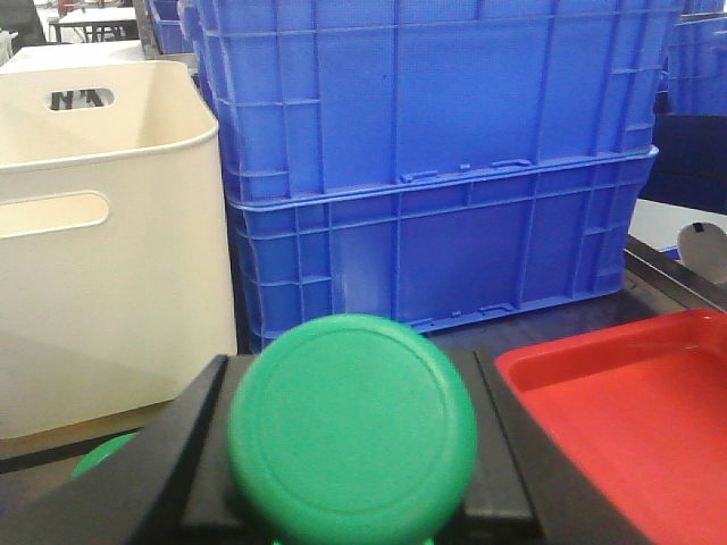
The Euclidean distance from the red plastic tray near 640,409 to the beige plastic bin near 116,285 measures 426 mm.
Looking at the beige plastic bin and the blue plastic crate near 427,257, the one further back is the blue plastic crate.
